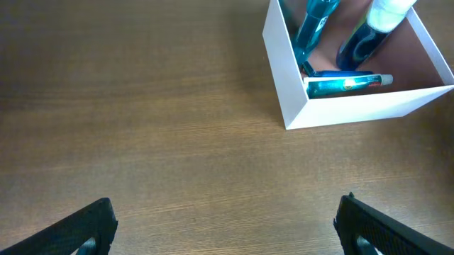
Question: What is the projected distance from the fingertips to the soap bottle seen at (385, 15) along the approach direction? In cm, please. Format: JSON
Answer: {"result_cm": 26.5}

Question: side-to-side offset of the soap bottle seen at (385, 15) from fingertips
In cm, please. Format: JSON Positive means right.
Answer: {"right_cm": 20.8}

